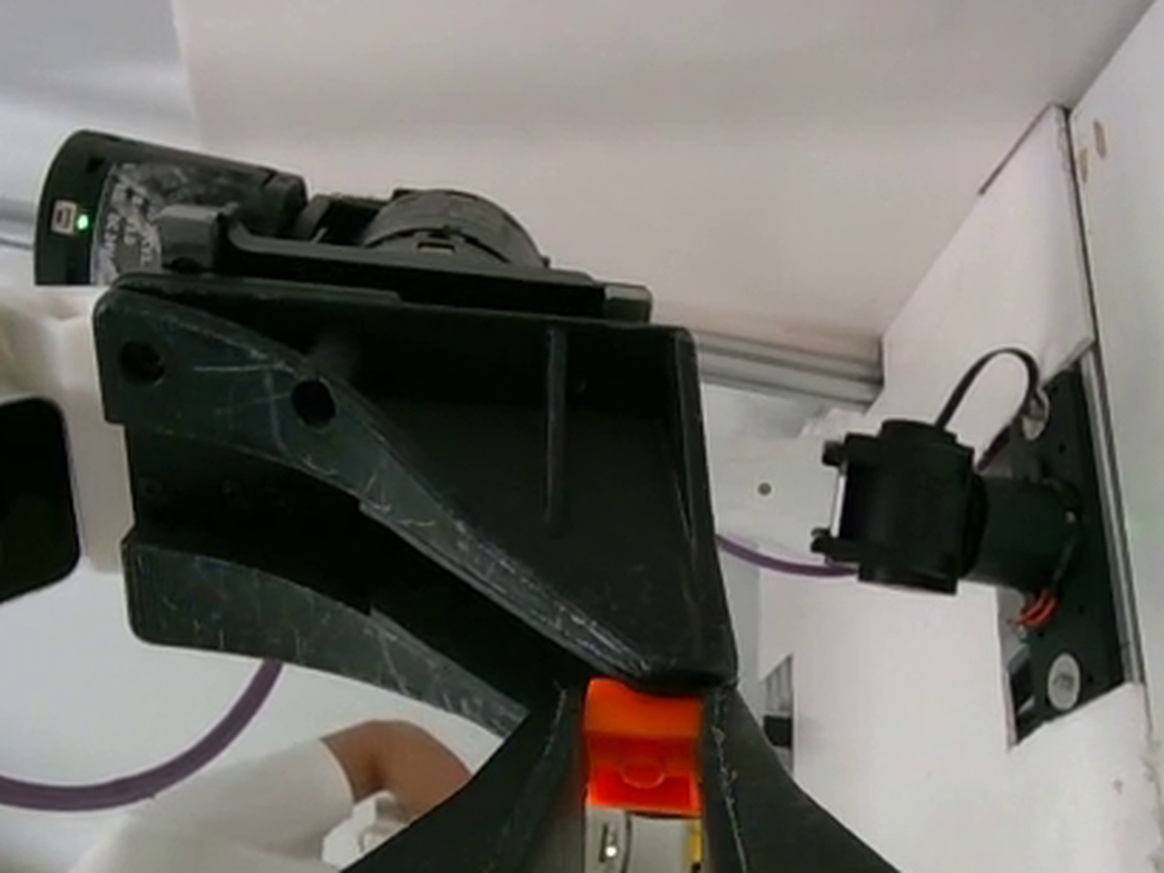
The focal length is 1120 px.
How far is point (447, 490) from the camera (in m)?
0.17
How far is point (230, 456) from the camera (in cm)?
20.5
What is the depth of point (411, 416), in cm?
18.8
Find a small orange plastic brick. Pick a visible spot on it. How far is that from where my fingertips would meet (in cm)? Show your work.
Where the fingertips would meet: at (647, 709), depth: about 14.9 cm
Small orange plastic brick: at (639, 733), depth: about 14.7 cm
Forward = object depth - fingertip depth = 14.7 - 14.9 = -0.2 cm
Right of the fingertips: about -0.1 cm
Down from the fingertips: about 0.3 cm
Total distance = sqrt(forward^2 + right^2 + down^2) = sqrt((-0.2)^2 + (-0.1)^2 + 0.3^2) = 0.4 cm
